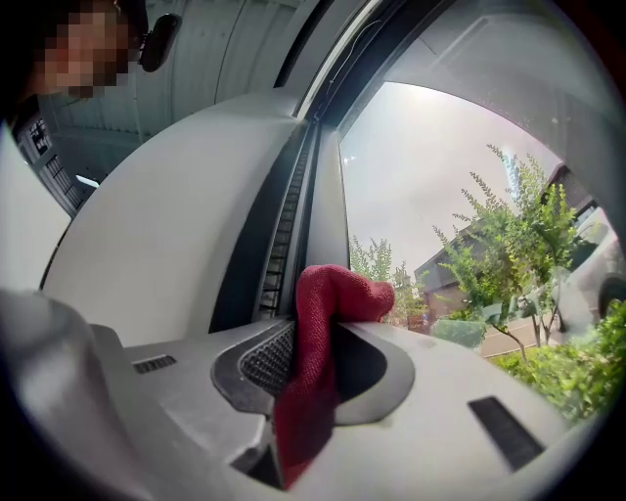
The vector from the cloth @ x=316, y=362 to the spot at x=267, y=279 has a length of 7.3 centimetres.
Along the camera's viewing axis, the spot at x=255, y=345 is 6.2 centimetres out.
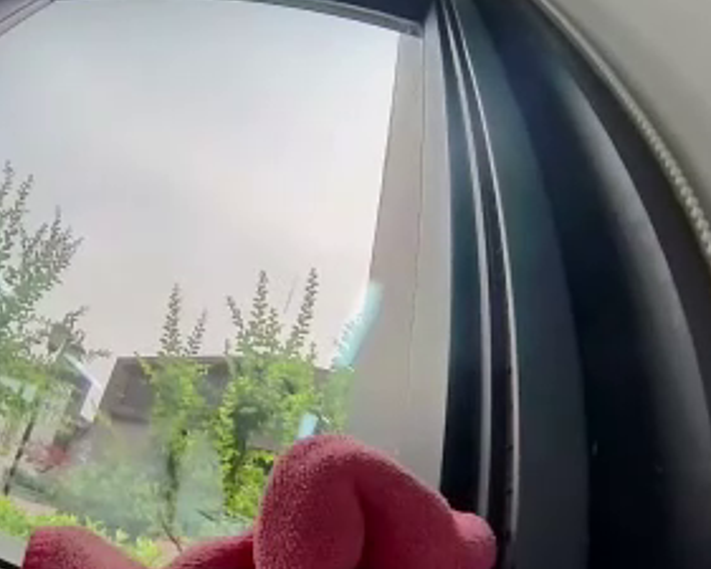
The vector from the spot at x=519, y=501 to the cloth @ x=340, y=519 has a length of 6.0 centimetres.
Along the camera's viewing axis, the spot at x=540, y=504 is 10.3 centimetres out.
